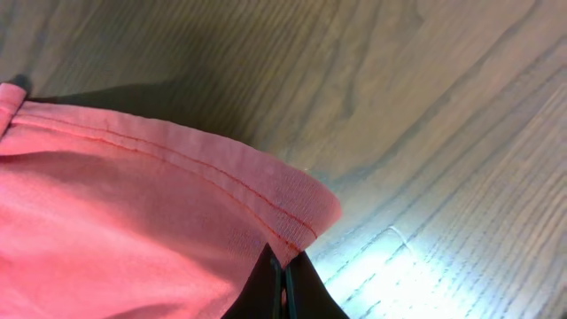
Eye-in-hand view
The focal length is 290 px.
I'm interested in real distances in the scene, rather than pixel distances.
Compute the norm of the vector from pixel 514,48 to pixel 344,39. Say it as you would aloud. Eleven centimetres
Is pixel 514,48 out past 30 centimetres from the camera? No
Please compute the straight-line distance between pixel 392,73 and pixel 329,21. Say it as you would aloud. Five centimetres
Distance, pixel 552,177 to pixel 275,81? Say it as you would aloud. Twenty centimetres
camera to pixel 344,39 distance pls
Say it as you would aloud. Nineteen centimetres
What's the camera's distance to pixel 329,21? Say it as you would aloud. Nineteen centimetres
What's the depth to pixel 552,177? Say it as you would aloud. Nineteen centimetres
